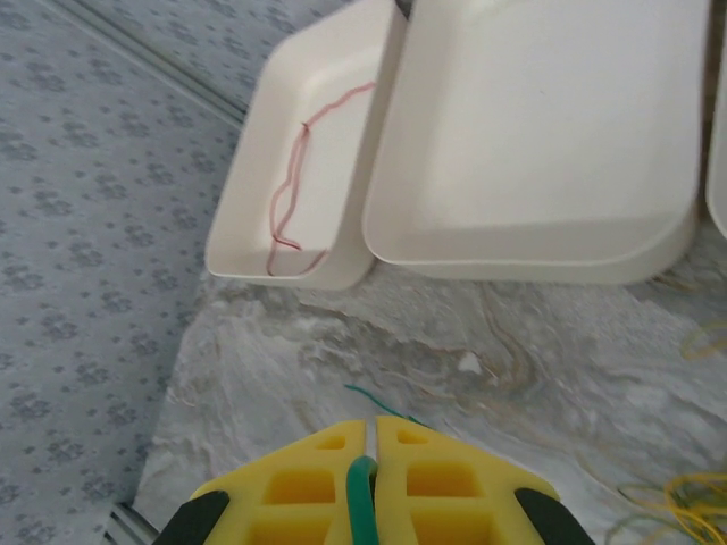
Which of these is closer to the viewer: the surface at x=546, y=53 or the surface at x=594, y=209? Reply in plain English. That's the surface at x=594, y=209.
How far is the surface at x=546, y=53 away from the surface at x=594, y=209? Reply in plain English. Around 179 mm, point to point.
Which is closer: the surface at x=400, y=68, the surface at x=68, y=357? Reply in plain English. The surface at x=400, y=68 is the nearer one.
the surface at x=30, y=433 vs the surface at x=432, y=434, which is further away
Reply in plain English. The surface at x=30, y=433 lies farther out.
